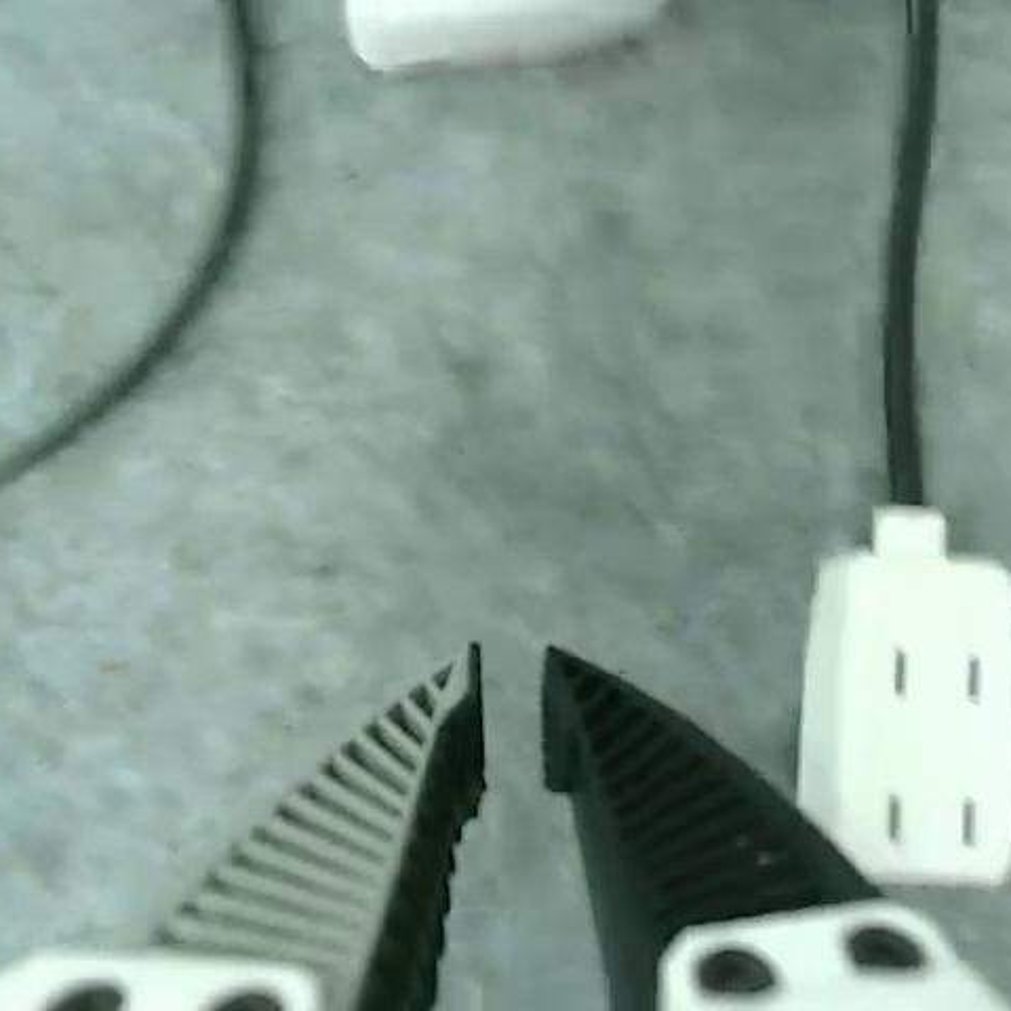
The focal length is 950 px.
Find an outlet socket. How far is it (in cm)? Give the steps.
Position in the image: (910, 717)
Endpoints: (904, 882), (915, 507)
Size in the image = √((915 - 904)² + (882 - 507)²) = 375 px
Actual size ≈ 6.1 cm
Depth = focal length · actual size / size in the image = 950 · 6.1 / 375 = 15.5 cm
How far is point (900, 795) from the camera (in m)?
0.151
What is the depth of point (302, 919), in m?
0.080
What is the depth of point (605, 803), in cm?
9.6
